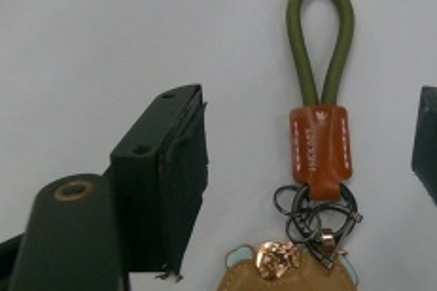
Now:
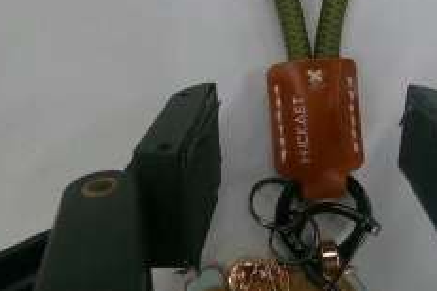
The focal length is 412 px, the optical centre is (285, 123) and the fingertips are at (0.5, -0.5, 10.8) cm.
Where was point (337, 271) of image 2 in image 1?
[332, 249]
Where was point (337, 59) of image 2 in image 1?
[334, 107]
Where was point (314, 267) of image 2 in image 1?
[316, 246]
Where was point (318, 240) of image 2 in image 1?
[320, 228]
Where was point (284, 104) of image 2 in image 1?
[300, 134]
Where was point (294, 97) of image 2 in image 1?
[306, 129]
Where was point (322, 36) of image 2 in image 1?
[326, 92]
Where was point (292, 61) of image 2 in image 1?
[306, 106]
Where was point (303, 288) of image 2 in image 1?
[308, 261]
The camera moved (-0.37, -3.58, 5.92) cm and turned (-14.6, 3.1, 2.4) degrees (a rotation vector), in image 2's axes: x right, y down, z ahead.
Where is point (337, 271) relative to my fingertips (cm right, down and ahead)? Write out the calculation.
In image 1: (332, 249)
Lens distortion: small
With the camera's turn undone = (332, 249) rotated by (14.6, -3.1, -2.4) degrees = (311, 138)
Parallax in y = 138 - 271 = -133 px
Pixels from centre = 138 - 123 = 15 px
Depth = (focal length * move down - pixels from centre * move ahead) / parallax = (412 * (-3.58) - 15 * 5.92) / (-133) = (-1474.96 - 88.8) / (-133) = -1563.76 / (-133) = 11.8 cm
Right of the camera = (x - centre x) * depth / focal length = (337 - 285) * 11.8 / 412 = 1.5 cm
Down from the camera = (y - centre y) * depth / focal length = (271 - 123) * 11.8 / 412 = 4.2 cm
Offset = (right, down, depth) - fingertips = (1.5, 4.2, 11.8) - (0.5, -0.5, 10.8) = (1.0, 4.7, 1.0) cm
Between the fingers? no
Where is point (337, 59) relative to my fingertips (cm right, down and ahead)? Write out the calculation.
In image 1: (334, 107)
Lens distortion: small
With the camera's turn undone = (334, 107) rotated by (14.6, -3.1, -2.4) degrees = (310, -3)
Parallax in y = -3 - 59 = -62 px
Pixels from centre = -3 - 123 = -126 px
Depth = (focal length * move down - pixels from centre * move ahead) / parallax = (412 * (-3.58) - (-126) * 5.92) / (-62) = (-1474.96 - (-745.92)) / (-62) = -729.04 / (-62) = 11.8 cm
Right of the camera = (x - centre x) * depth / focal length = (337 - 285) * 11.8 / 412 = 1.5 cm
Down from the camera = (y - centre y) * depth / focal length = (59 - 123) * 11.8 / 412 = -1.8 cm
Offset = (right, down, depth) - fingertips = (1.5, -1.8, 11.8) - (0.5, -0.5, 10.8) = (1.0, -1.3, 1.0) cm
Between the fingers? maybe
